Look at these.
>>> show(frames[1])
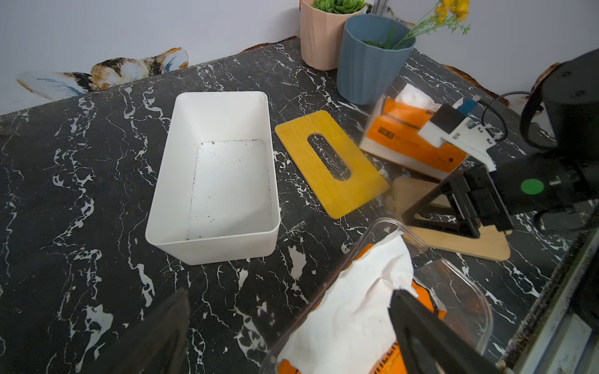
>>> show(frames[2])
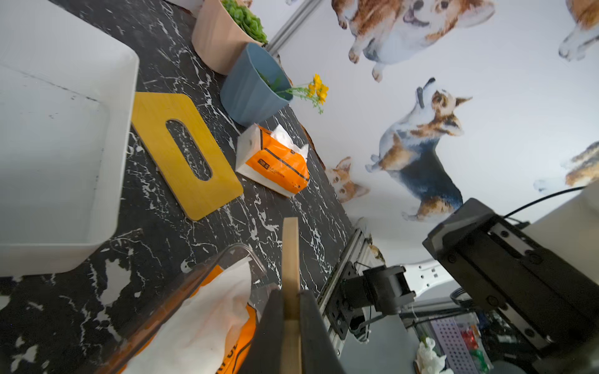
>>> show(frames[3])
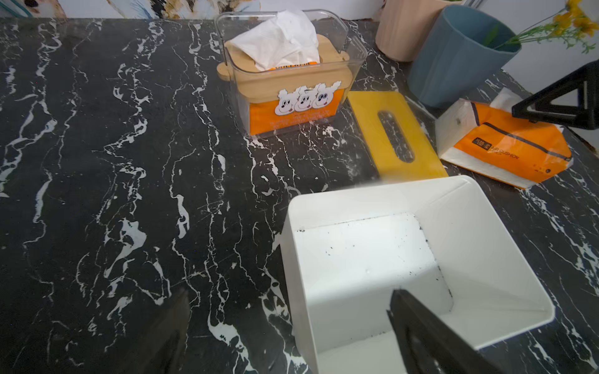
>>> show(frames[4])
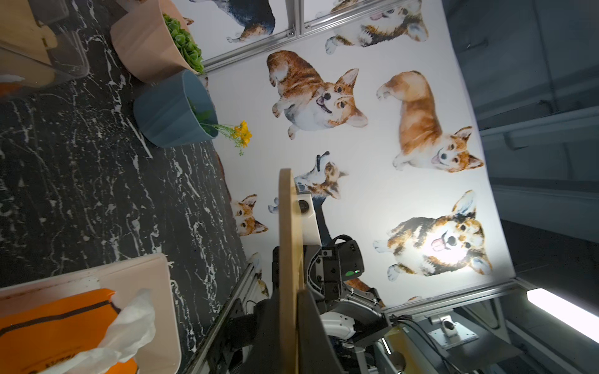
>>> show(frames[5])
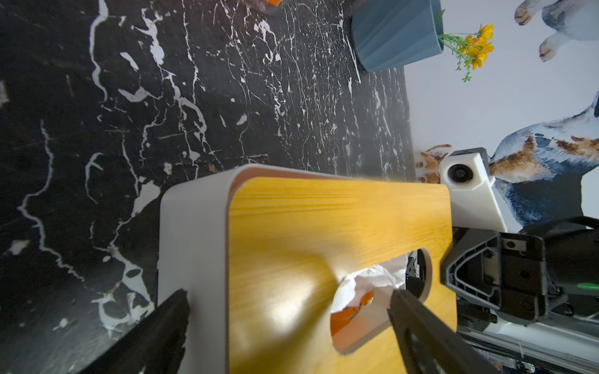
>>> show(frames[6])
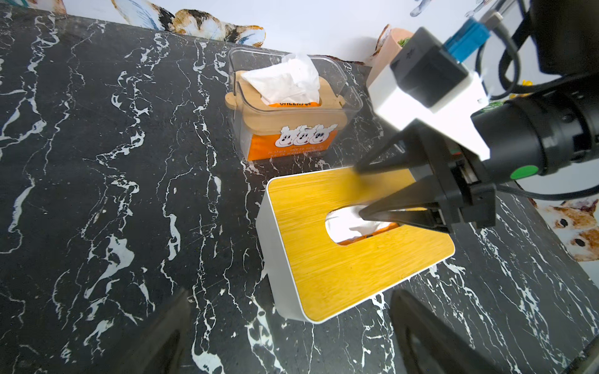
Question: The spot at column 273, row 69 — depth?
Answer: 10.4 in.

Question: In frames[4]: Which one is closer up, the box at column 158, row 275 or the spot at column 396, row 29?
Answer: The box at column 158, row 275.

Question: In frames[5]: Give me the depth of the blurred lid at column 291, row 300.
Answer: 3.3 in.

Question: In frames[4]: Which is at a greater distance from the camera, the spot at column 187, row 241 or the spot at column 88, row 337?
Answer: The spot at column 187, row 241.

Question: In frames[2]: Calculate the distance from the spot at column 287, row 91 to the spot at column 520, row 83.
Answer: 23.2 in.

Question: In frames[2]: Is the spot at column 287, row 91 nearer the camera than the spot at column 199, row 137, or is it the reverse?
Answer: The spot at column 199, row 137.

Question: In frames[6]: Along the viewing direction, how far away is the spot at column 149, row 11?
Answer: 15.9 in.

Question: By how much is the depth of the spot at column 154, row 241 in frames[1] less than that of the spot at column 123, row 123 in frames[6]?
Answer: 3.5 in.

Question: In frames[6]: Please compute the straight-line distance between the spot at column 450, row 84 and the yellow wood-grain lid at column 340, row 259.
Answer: 5.8 in.

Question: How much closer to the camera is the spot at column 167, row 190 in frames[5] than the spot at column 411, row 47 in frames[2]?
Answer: 18.7 in.

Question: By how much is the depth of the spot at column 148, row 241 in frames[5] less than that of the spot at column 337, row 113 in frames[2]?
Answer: 24.2 in.

